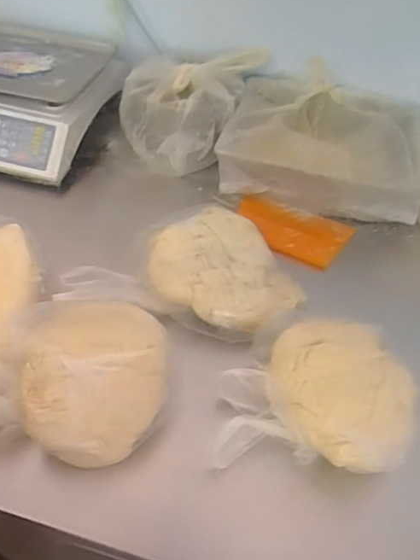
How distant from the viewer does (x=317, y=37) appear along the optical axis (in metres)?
1.042

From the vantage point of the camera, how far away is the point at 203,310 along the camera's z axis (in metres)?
0.635

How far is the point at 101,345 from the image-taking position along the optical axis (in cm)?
53.5

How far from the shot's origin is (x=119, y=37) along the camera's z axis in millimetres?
985

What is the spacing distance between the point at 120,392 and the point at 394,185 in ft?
1.644

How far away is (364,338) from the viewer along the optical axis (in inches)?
22.61

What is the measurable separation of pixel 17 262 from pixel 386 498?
2.019 feet

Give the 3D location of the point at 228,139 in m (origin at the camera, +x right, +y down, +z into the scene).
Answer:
(0.029, -0.220, 0.768)

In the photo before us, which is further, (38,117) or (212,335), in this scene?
(38,117)

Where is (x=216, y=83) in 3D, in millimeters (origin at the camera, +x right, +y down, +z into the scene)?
(11, -337, 841)

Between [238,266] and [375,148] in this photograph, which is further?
[375,148]

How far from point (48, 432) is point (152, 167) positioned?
1.733 ft

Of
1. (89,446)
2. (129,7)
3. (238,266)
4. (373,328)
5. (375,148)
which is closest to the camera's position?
(89,446)

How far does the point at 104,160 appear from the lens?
916 millimetres

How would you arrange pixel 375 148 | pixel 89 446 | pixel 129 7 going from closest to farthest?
pixel 89 446 → pixel 375 148 → pixel 129 7

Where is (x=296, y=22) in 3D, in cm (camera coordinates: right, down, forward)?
(18.2, -54.0, 103.3)

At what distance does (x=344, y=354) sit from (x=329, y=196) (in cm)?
32.0

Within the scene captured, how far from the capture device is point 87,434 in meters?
0.496

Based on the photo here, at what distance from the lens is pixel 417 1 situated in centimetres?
96.3

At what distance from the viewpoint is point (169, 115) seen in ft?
2.674

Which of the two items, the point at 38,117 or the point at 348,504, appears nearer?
the point at 348,504

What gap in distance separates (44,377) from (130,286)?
204 mm

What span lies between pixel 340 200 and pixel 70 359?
496mm
